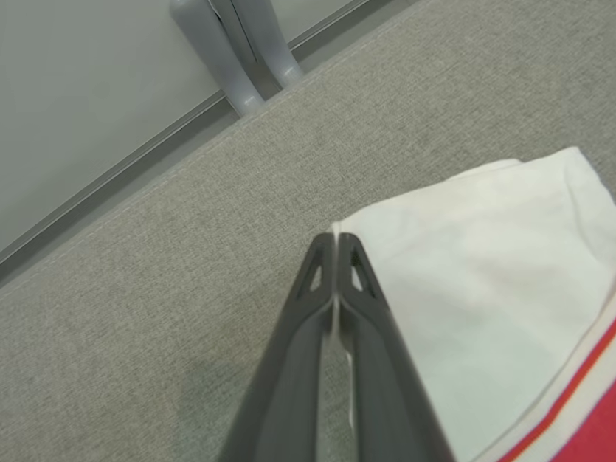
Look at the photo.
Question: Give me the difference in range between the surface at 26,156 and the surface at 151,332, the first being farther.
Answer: 264 millimeters.

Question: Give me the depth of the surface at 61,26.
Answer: 332 millimeters.

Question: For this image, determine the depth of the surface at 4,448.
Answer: 161 millimeters.

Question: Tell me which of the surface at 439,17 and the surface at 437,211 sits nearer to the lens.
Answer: The surface at 437,211.

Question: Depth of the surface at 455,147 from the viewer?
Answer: 163 millimeters.

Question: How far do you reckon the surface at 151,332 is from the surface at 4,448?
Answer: 85 millimeters.

